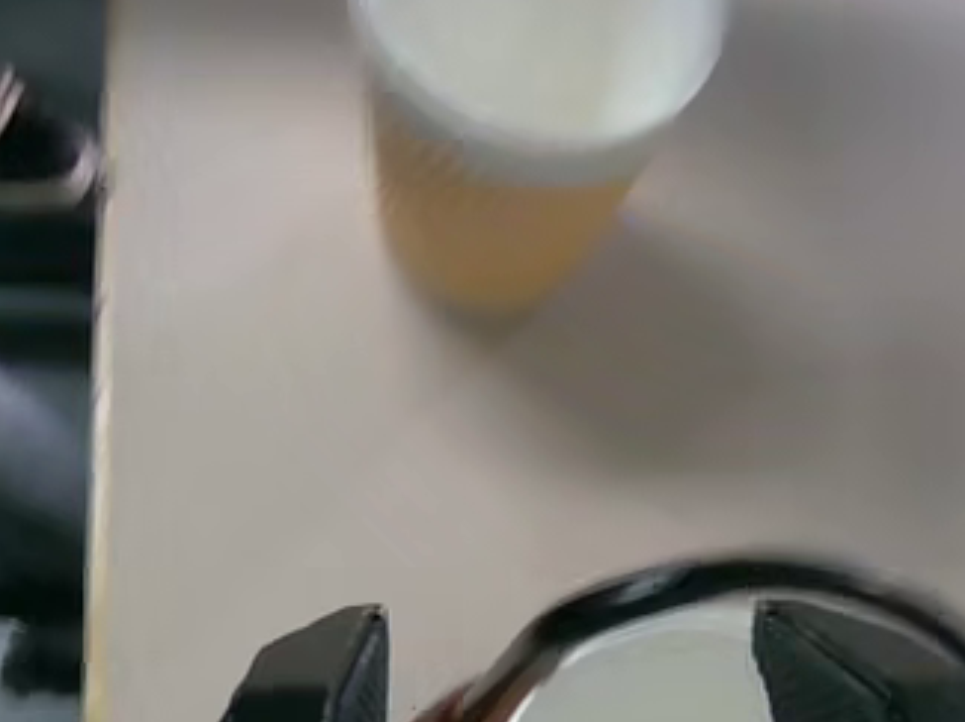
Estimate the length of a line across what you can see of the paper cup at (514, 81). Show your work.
True size ≈ 6.8 cm
Opposite edges: (369, 81), (705, 81)
Size in the image = 705 - 369 = 336 px
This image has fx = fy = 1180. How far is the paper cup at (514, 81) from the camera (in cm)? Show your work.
Distance = focal length × true size / size in the image = 1180 × 6.8 / 336 = 23.9 cm
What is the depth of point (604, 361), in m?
0.308
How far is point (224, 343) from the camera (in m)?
0.298
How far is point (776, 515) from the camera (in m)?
0.300
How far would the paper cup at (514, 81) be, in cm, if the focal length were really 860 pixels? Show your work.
Distance = focal length × true size / size in the image = 860 × 6.8 / 336 = 17.4 cm
